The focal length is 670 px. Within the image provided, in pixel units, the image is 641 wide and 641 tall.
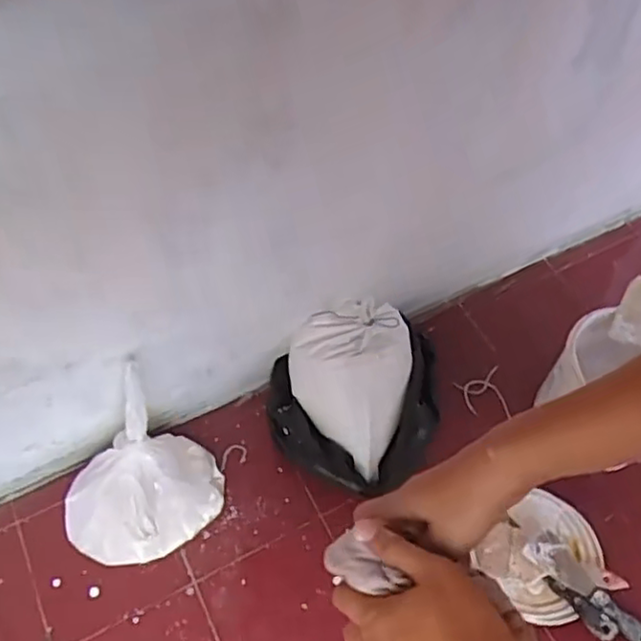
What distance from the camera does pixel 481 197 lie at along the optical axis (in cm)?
103.3

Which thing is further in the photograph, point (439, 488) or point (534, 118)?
point (534, 118)

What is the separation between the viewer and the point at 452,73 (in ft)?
2.580

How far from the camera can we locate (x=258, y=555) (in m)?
0.977

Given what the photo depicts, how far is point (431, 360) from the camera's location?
109.8 cm

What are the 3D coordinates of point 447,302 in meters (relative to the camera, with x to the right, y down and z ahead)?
(0.229, -0.032, 1.205)

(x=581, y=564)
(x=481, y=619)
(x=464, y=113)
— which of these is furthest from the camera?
(x=581, y=564)

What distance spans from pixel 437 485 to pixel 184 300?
50.1 centimetres

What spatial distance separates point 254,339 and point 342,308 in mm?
142

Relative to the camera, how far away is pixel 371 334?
1.018 m

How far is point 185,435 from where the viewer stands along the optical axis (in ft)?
3.444

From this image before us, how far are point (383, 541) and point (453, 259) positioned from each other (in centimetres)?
74.6

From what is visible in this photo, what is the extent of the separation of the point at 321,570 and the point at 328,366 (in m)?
0.294

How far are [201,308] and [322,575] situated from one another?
416 mm

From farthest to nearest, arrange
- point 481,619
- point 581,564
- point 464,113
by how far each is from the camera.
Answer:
1. point 581,564
2. point 464,113
3. point 481,619

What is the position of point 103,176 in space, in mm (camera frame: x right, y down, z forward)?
(-207, -137, 636)

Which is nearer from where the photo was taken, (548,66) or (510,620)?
(510,620)

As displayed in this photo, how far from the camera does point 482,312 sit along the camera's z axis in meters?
1.206

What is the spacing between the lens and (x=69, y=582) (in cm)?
96.3

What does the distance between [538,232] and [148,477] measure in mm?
780

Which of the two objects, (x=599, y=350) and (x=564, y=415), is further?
(x=599, y=350)

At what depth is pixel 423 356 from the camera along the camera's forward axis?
108.3 centimetres

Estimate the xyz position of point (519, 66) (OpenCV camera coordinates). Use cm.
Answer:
(24.8, -31.5, 82.8)
